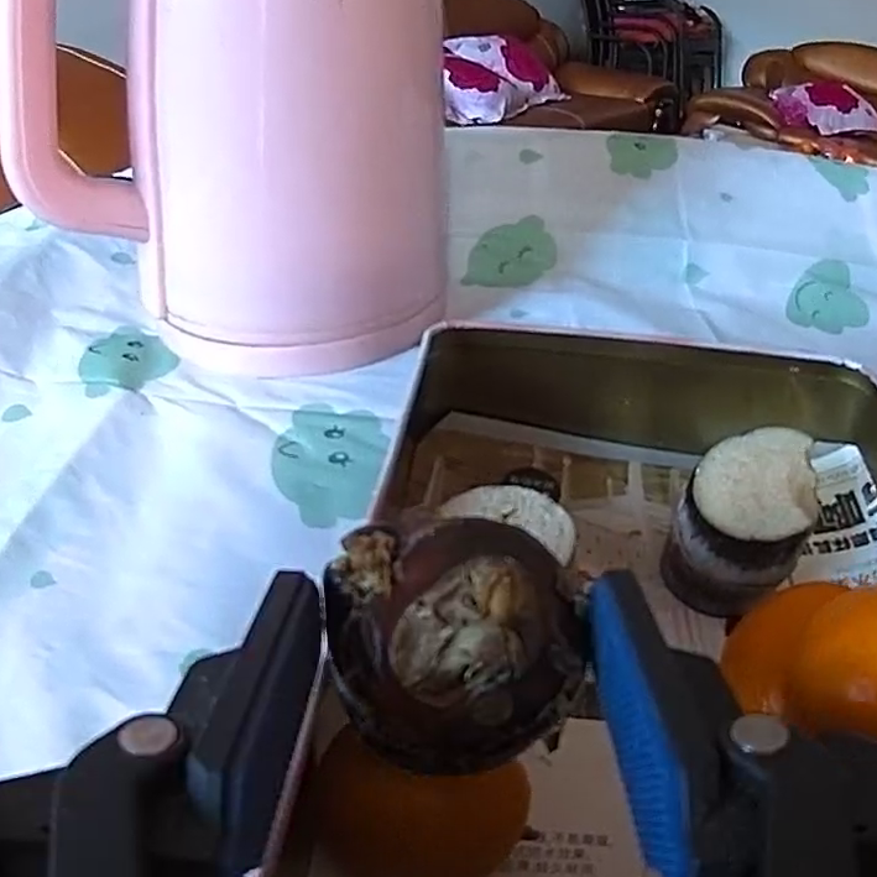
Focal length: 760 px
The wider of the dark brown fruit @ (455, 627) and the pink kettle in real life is the pink kettle.
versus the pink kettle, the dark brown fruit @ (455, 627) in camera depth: closer
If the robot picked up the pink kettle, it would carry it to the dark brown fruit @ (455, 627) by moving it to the right in the frame.
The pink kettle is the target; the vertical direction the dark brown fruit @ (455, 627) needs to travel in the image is up.
